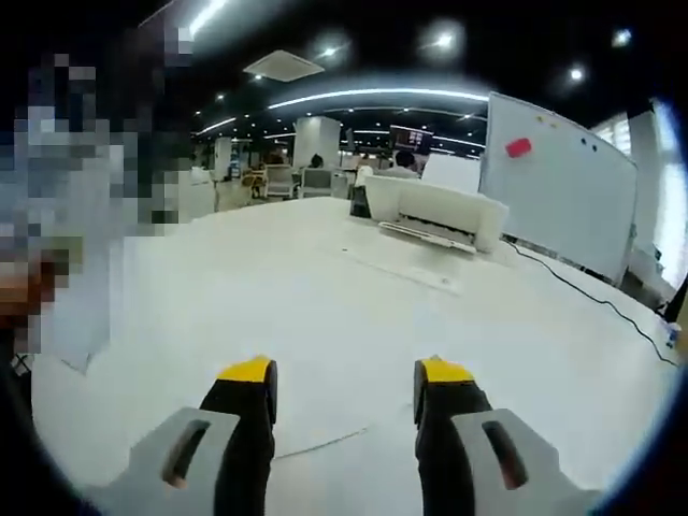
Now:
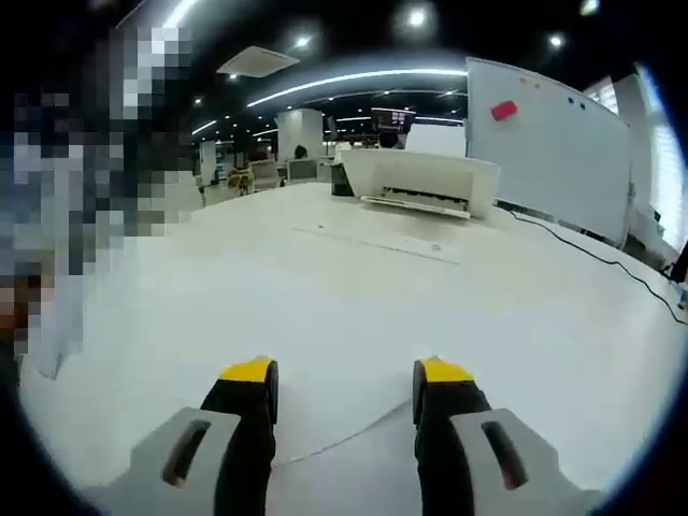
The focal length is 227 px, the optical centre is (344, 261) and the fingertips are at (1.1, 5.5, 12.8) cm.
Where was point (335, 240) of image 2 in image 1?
[349, 261]
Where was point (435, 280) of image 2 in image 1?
[440, 308]
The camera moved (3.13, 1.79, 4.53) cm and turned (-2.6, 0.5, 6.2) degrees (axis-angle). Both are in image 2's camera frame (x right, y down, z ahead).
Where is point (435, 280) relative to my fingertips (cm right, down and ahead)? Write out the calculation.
Same point in image 1: (440, 308)
Lens distortion: small
Corrected for the turn = (440, 308) rotated by (2.6, -0.5, -6.2) degrees = (441, 287)
Disparity in y = 287 - 280 = 7 px, too small to triangulate
Depth by eye ≈ 23.5 cm
Right of the camera ≈ 10.0 cm
Down from the camera ≈ 2.1 cm
From the fingertips = (right, down, depth) - fingertips = (10.0, 2.1, 23.5) - (1.1, 5.5, 12.8) = (8.9, -3.4, 10.7) cm
Between the fingers? no
